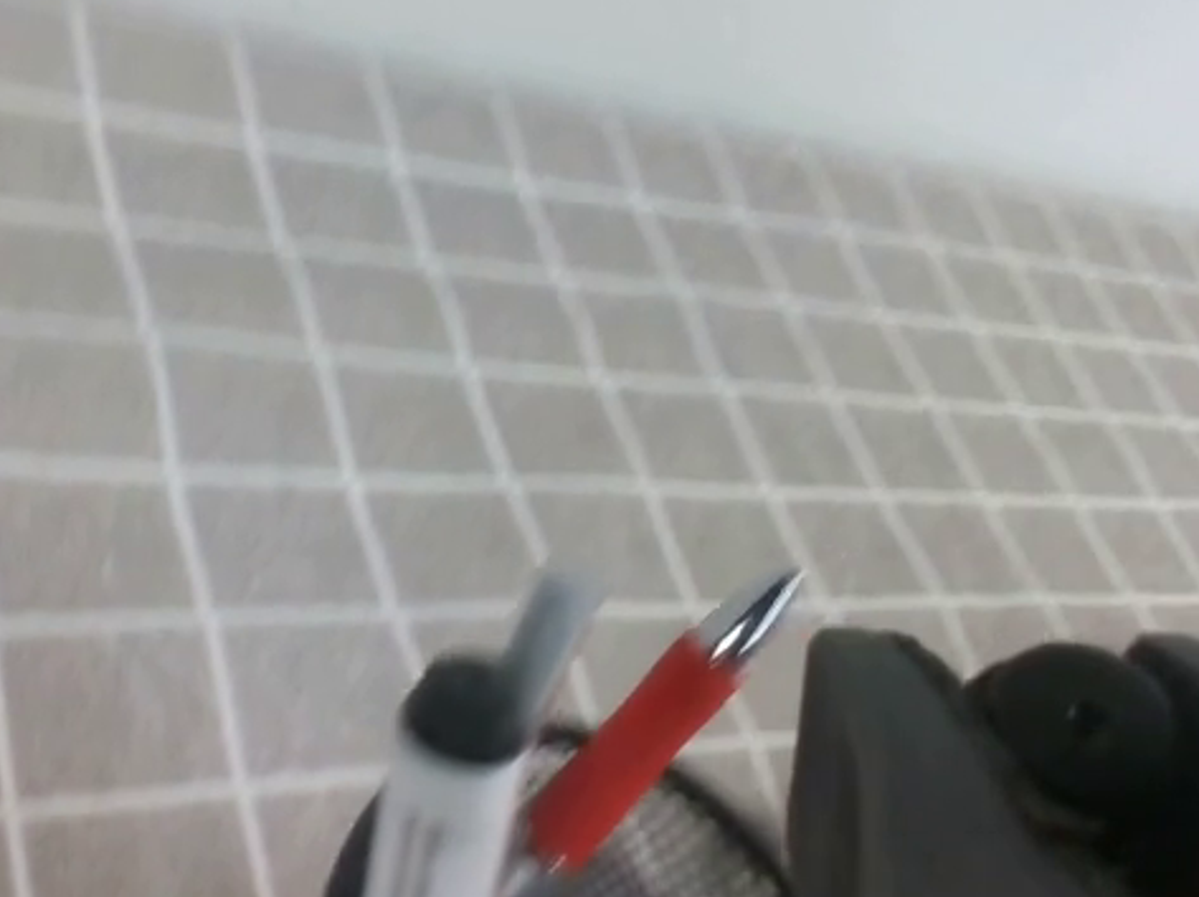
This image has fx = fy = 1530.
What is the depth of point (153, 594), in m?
0.342
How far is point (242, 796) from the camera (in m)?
0.323
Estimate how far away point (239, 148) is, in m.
0.442
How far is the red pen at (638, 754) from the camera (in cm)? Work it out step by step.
Physical span ≈ 1.1 cm
Endpoints: (603, 724), (661, 774)
Span in pixels = √((661 − 603)² + (774 − 724)²) = 77 px
Distance = focal length × physical span / span in pixels = 1530 × 1.1 / 77 = 21.9 cm
